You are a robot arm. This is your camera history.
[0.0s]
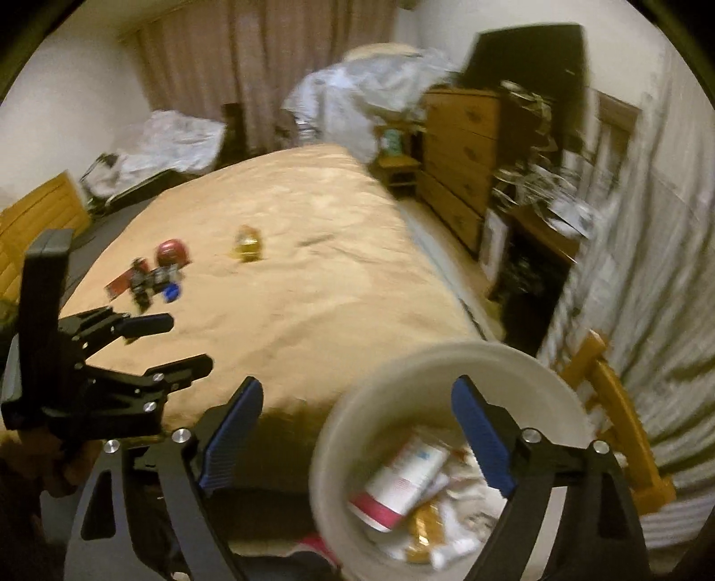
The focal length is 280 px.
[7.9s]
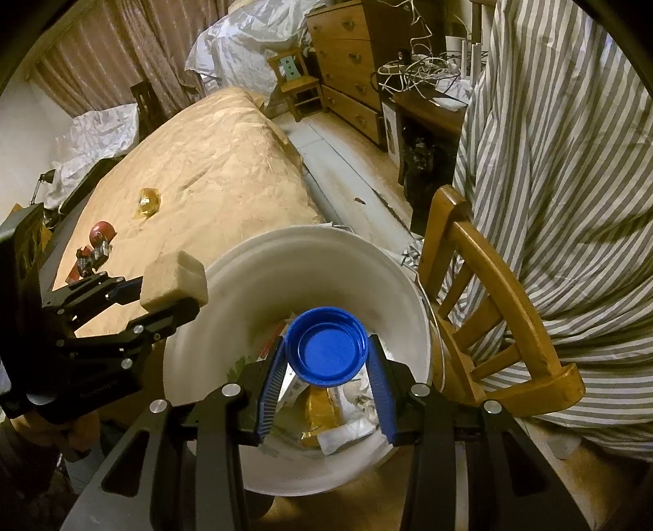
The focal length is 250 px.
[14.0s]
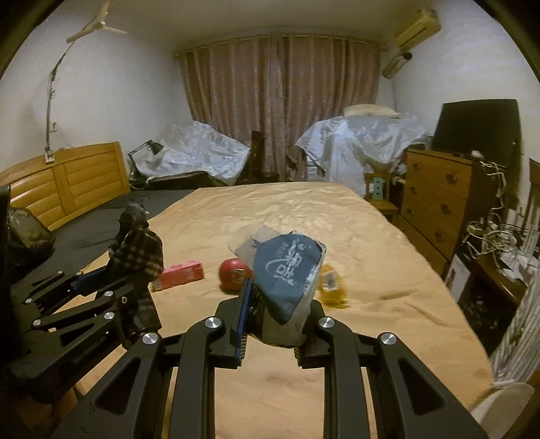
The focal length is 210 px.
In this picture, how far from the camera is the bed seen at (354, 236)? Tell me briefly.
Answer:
64.6 cm.
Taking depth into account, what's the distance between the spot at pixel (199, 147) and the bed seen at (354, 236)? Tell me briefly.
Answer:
Around 211.1 cm.
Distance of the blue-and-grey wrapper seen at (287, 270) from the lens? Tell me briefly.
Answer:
Somewhere near 8.6 cm.
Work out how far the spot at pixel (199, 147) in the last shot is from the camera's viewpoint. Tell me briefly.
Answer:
I'd say 217.1 cm.
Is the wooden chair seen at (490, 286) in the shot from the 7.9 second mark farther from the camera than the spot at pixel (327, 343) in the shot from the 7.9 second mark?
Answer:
yep
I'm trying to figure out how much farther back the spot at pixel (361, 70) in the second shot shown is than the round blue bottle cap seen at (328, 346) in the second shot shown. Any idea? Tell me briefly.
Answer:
Close to 77.3 cm.
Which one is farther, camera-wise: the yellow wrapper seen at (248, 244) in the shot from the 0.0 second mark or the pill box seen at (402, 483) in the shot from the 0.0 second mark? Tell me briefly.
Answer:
The yellow wrapper is more distant.
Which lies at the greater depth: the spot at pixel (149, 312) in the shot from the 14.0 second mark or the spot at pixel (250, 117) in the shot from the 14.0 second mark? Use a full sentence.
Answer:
It's the spot at pixel (250, 117) in the shot from the 14.0 second mark.
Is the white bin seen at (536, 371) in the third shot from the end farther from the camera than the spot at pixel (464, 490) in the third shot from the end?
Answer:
nope
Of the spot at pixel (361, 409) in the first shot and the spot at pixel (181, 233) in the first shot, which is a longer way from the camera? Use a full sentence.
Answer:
The spot at pixel (181, 233) in the first shot is further.
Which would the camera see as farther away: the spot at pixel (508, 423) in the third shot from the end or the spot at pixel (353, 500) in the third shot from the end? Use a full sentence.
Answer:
The spot at pixel (353, 500) in the third shot from the end is further.
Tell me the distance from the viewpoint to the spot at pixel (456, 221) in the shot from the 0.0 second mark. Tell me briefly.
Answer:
I'd estimate 139.3 cm.
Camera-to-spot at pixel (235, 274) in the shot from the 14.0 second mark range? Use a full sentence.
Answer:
The spot at pixel (235, 274) in the shot from the 14.0 second mark sits about 41.9 cm away.
